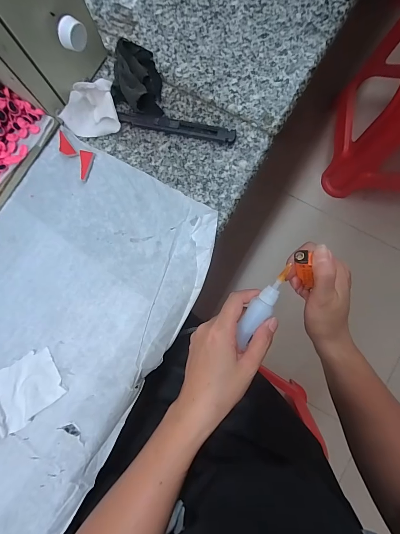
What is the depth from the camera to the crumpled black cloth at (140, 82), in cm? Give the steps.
Opposite edges: (133, 42), (133, 111)
Physical size parallel to the image plane: about 7.9 cm
Apparent size = 111 - 42 = 69 px
Focal length: about 290 px
Distance from the camera = focal length * physical size / apparent size = 290 * 7.9 / 69 = 33.2 cm
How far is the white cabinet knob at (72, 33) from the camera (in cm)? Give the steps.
Opposite edges: (70, 15), (70, 50)
Physical size parallel to the image plane: about 3.4 cm
Apparent size = 50 - 15 = 35 px
Distance from the camera = focal length * physical size / apparent size = 290 * 3.4 / 35 = 28.2 cm
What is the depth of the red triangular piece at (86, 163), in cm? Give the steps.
Opposite edges: (85, 150), (85, 181)
Physical size parallel to the image plane: about 3.5 cm
Apparent size = 181 - 150 = 31 px
Distance from the camera = focal length * physical size / apparent size = 290 * 3.5 / 31 = 32.7 cm
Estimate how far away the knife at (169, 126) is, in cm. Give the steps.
Opposite edges: (118, 115), (236, 138)
Physical size parallel to the image plane: about 13.4 cm
Apparent size = sqrt((236 - 118)^2 + (138 - 115)^2) = 120 px
Distance from the camera = focal length * physical size / apparent size = 290 * 13.4 / 120 = 32.4 cm
